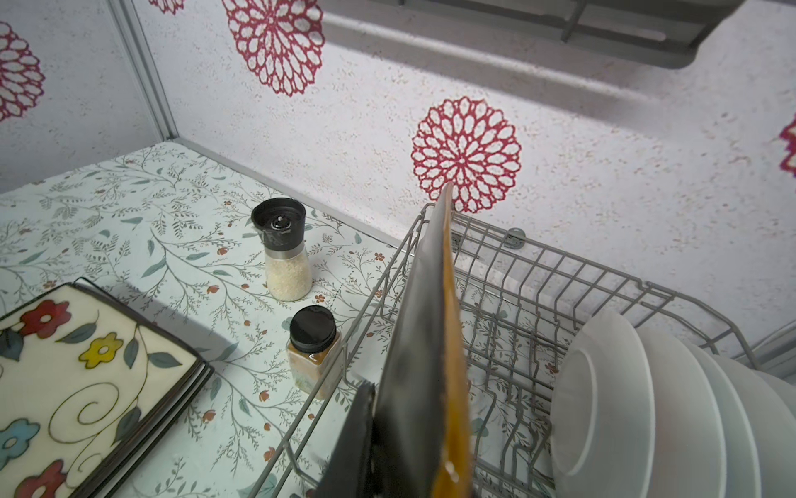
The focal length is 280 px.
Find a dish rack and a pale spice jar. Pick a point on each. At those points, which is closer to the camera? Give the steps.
Dish rack: pixel (532, 291), depth ≈ 46.9 cm
Pale spice jar: pixel (316, 339), depth ≈ 25.7 cm
Comparison: 25.7 < 46.9
Closer: pale spice jar
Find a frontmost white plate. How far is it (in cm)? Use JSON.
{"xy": [603, 407], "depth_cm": 20.3}
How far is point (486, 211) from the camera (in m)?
0.459
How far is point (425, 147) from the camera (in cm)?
44.9
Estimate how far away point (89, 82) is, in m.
0.580
